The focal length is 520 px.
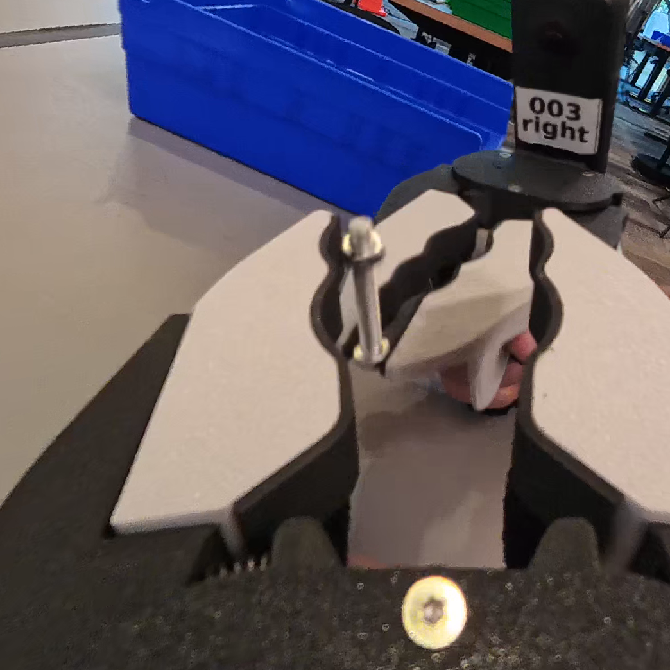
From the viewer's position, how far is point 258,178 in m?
0.408

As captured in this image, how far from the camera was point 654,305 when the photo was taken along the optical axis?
83mm

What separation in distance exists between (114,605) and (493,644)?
1.52 inches

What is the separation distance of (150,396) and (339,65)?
526 mm

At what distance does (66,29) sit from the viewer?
532 millimetres

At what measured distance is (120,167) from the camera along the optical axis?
37.5 centimetres

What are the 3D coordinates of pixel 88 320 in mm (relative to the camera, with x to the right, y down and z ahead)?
(-110, -12, 274)

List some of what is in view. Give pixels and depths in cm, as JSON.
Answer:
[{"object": "blue bin", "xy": [292, 90], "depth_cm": 35.5}, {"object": "bolt", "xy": [368, 293], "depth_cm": 13.1}]

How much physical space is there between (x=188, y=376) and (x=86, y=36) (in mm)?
584

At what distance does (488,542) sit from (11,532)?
0.199m

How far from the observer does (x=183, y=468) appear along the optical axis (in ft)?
0.245

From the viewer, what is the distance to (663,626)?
48 millimetres

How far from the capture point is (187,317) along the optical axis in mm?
98

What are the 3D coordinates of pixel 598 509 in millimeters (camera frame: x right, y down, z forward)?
(33, 21, 63)

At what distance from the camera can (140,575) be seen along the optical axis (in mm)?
66
